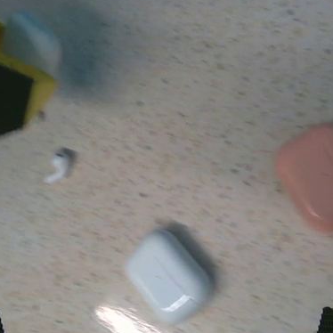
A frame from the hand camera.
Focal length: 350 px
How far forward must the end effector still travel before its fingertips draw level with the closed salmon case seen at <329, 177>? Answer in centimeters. about 10.6 cm
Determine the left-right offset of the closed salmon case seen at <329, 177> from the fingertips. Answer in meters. right by 0.093 m
